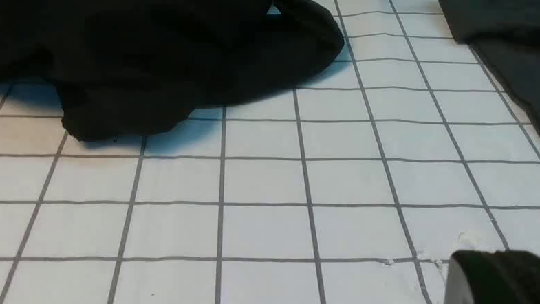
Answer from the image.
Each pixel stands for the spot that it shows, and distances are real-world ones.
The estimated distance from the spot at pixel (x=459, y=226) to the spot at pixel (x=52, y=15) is 25.7 centimeters.
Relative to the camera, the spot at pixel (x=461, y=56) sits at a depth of 47.5 centimeters.
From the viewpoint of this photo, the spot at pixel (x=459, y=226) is 33.1 centimeters away.
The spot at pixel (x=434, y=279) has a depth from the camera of 30.2 centimeters.
